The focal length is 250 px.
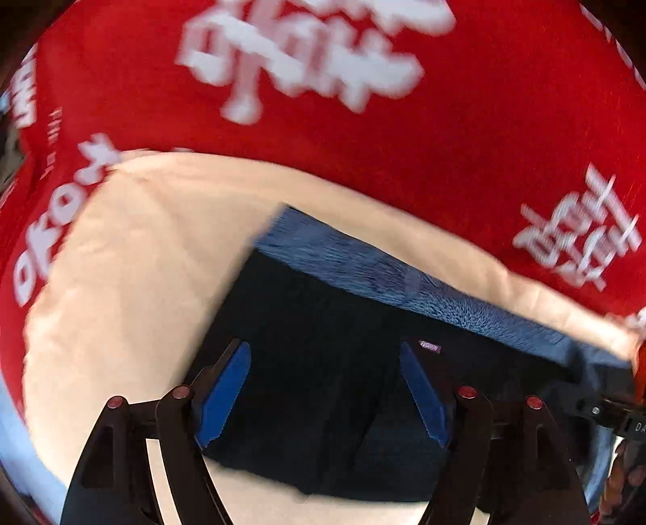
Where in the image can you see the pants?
(331, 364)

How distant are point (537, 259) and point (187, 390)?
0.955 ft

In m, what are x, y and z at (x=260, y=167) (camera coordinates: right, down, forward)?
(-0.054, -0.089, 0.195)

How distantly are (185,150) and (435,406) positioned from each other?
281 millimetres

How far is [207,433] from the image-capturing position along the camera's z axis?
0.202 ft

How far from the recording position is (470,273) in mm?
193

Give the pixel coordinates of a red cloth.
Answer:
[323, 141]

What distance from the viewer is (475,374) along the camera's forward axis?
156 mm

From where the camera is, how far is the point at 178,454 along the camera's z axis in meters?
0.04

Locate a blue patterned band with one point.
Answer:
(404, 279)

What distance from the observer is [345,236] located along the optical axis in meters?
0.18

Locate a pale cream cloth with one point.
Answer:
(121, 283)

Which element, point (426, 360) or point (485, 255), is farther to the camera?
point (485, 255)

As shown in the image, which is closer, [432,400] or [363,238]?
[432,400]

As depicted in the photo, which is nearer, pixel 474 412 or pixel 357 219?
pixel 474 412

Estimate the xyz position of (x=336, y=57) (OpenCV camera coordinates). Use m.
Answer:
(0.007, -0.126, 0.106)

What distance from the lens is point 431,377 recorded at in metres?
0.08

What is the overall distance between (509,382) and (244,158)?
1.007 feet

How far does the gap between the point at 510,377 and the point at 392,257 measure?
0.502 feet

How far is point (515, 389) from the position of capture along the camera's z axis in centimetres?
15.0

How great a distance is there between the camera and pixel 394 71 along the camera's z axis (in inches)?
4.13
